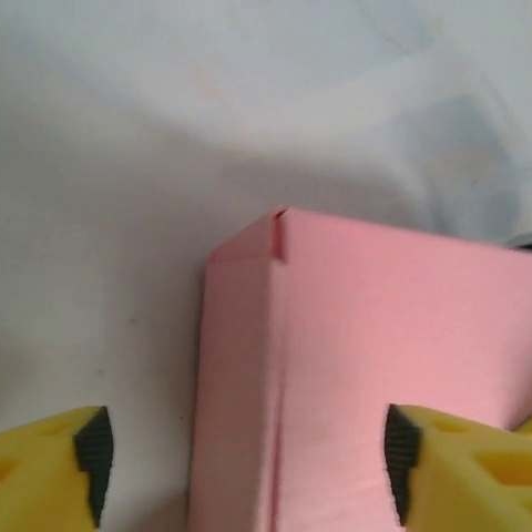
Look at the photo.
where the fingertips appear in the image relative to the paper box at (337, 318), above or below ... below
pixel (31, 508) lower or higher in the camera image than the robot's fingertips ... lower
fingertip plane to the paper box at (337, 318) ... 3.3 centimetres
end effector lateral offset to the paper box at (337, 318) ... right by 2.5 centimetres
